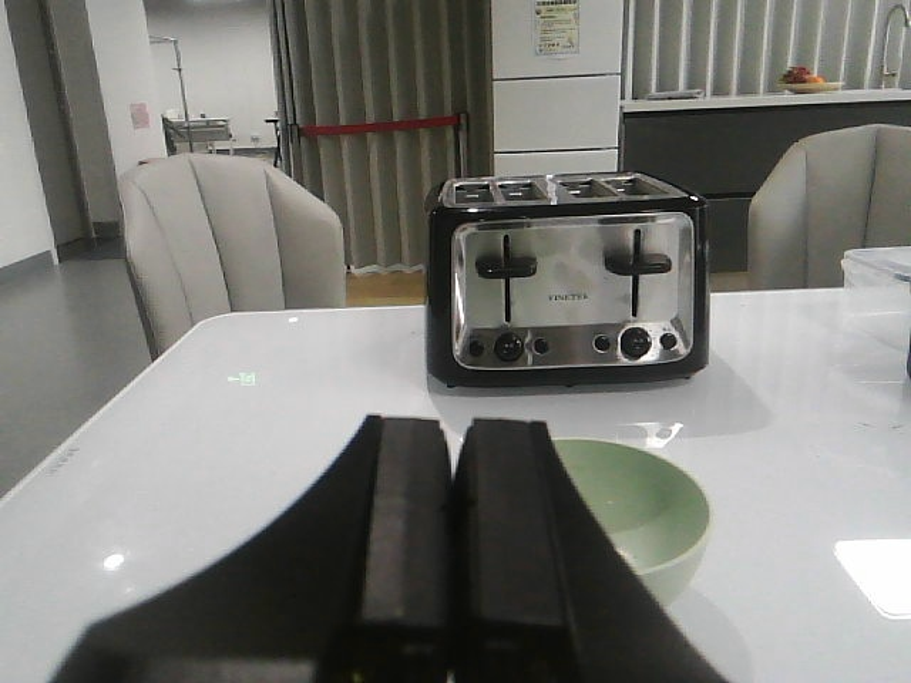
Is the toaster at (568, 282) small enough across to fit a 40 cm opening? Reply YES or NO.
YES
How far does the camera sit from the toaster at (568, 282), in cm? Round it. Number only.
63
